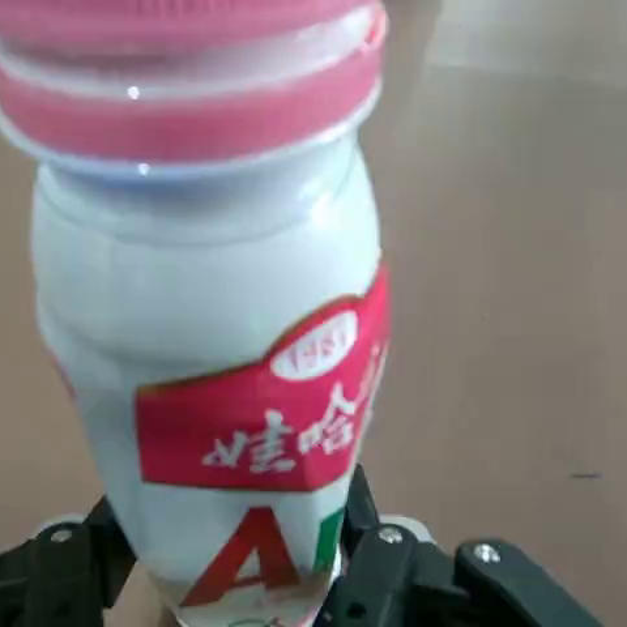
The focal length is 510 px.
the bottle vs the pink cap seen at (x=94, y=25) gripper proximity ... the bottle
sideways offset of the pink-red label from fingertips ... 1.0 centimeters to the right
